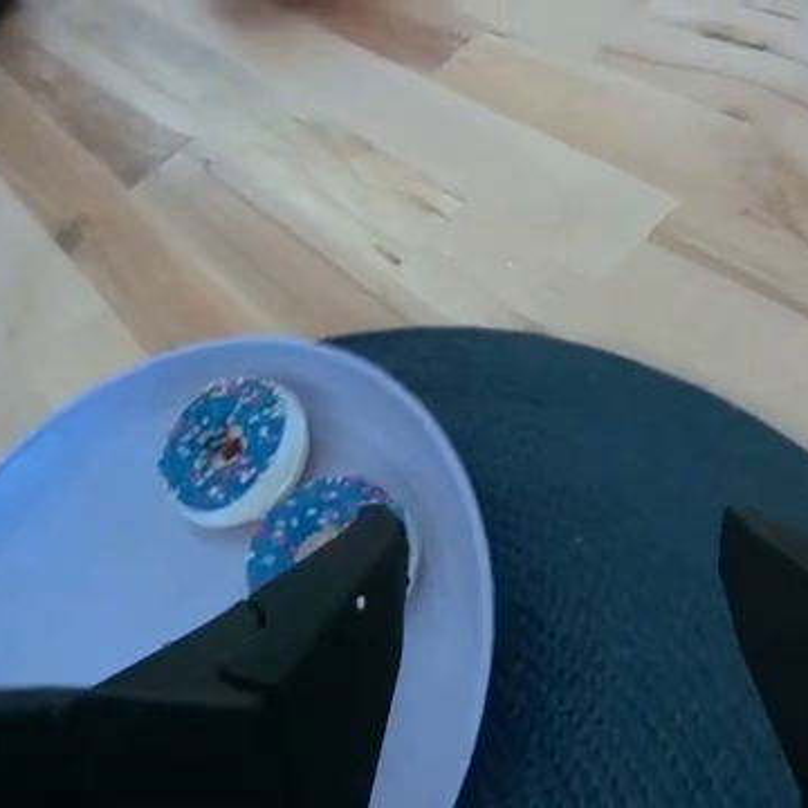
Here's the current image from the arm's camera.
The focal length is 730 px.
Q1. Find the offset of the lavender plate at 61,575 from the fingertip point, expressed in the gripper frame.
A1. left by 153 millimetres, then down by 79 millimetres, then forward by 107 millimetres

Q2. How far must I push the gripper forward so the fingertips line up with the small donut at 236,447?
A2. ~109 millimetres

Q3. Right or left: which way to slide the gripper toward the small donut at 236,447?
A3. left

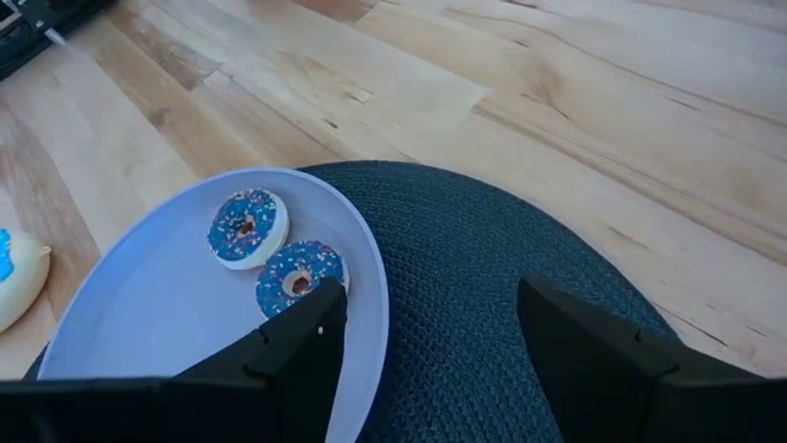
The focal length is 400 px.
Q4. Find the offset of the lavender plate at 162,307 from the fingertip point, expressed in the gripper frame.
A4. left by 148 millimetres, then down by 73 millimetres, then forward by 107 millimetres

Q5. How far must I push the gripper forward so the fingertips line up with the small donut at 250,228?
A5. ~114 millimetres

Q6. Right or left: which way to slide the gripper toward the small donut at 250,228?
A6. left

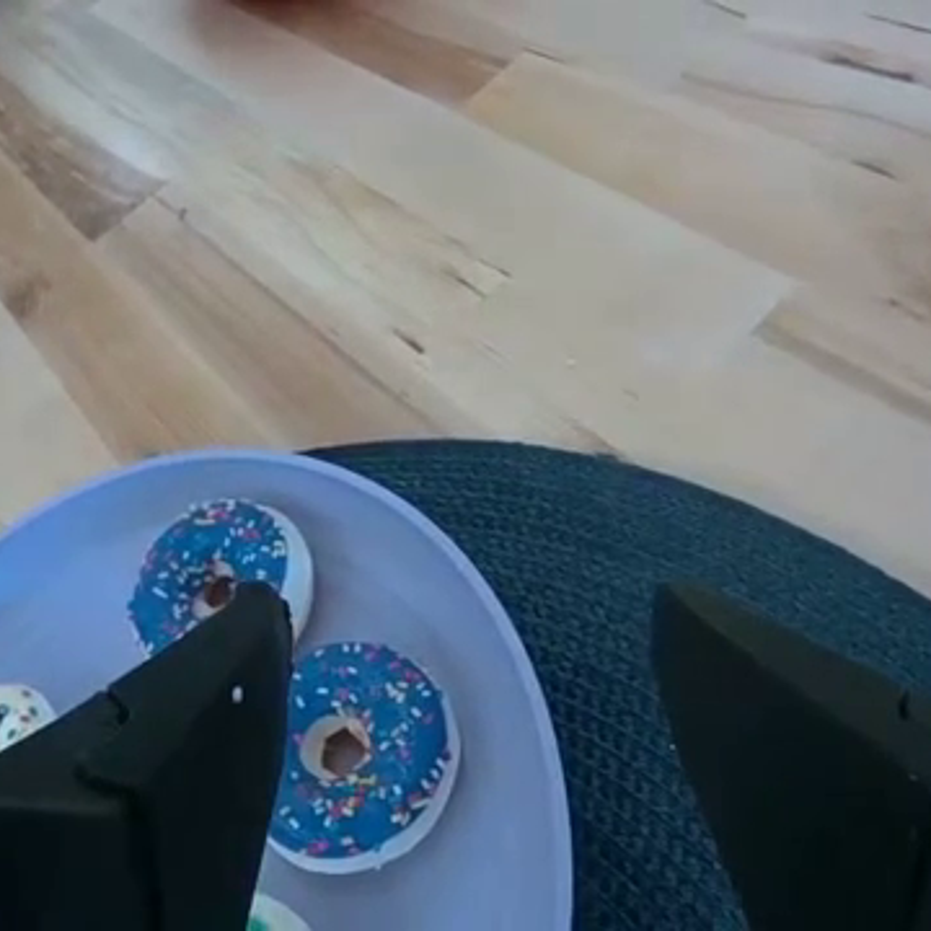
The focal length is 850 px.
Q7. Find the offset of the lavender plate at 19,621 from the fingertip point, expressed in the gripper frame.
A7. left by 116 millimetres, then down by 67 millimetres, then forward by 110 millimetres

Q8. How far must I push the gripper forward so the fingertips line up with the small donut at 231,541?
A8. ~96 millimetres

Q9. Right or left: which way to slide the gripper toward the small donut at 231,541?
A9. left

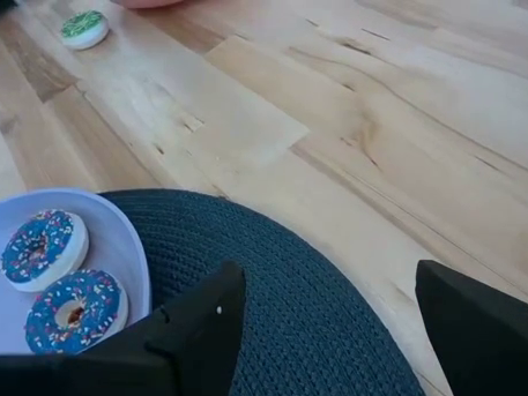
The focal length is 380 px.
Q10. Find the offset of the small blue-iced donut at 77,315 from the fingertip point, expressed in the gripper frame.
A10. left by 116 millimetres, then down by 56 millimetres, then forward by 56 millimetres

